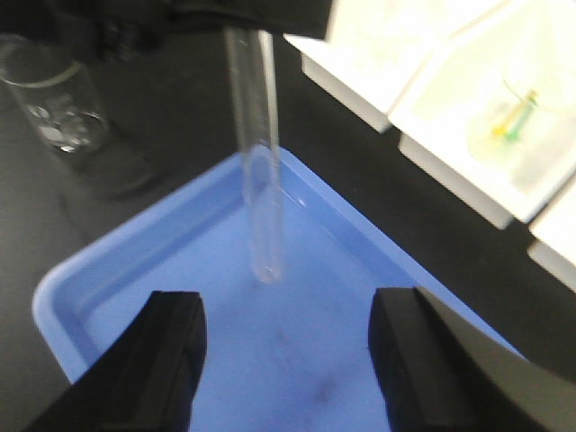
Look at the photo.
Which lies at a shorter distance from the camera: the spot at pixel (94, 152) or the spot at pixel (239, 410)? the spot at pixel (239, 410)
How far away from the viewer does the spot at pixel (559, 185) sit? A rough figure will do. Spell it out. thirty-eight centimetres
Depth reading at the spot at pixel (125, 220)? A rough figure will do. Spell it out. forty-two centimetres
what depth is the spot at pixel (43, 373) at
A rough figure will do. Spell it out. thirty-four centimetres
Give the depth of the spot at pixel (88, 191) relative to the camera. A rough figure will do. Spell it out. forty-four centimetres
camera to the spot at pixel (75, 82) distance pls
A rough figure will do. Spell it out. forty-two centimetres
